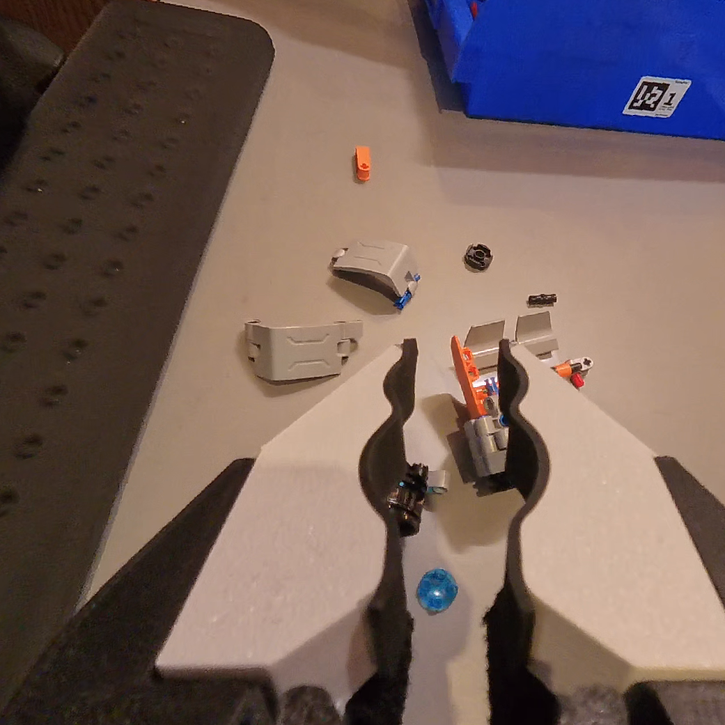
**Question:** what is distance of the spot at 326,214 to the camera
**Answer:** 13.2 in

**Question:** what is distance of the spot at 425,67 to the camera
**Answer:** 16.7 in

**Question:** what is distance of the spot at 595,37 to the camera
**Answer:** 13.5 in

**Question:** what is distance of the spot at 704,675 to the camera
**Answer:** 2.1 in

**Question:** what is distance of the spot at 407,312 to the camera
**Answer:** 11.9 in

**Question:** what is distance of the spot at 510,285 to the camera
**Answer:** 12.5 in

